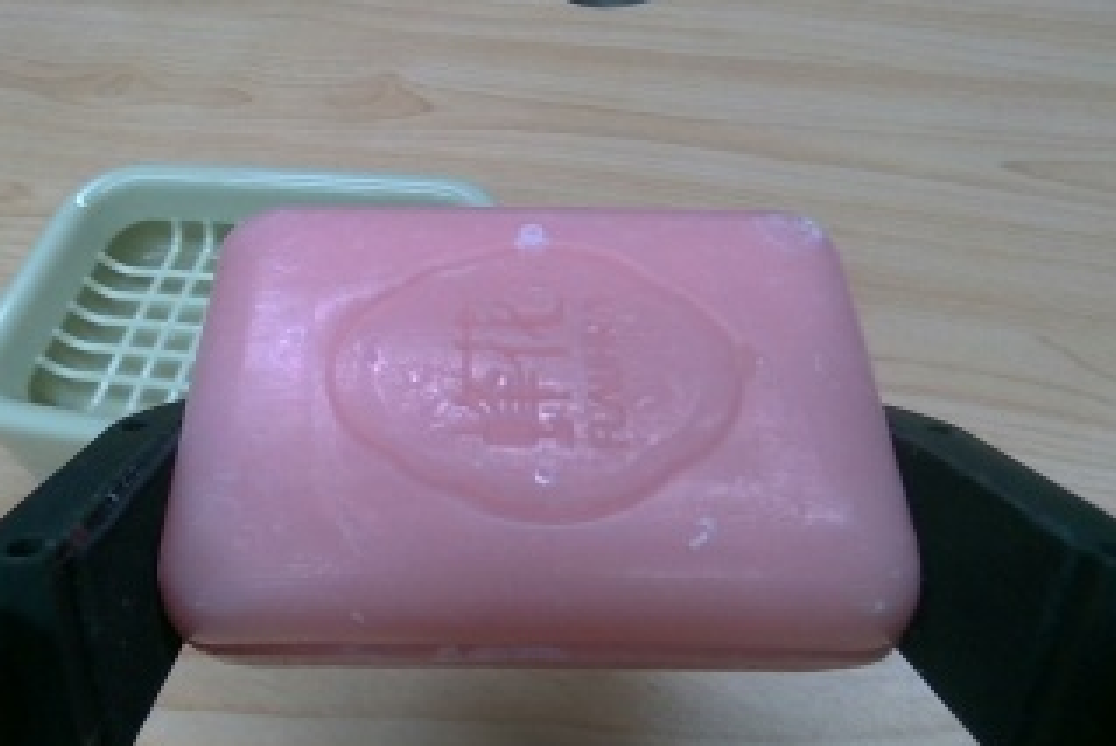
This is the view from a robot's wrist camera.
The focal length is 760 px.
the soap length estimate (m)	0.069
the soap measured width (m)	0.048
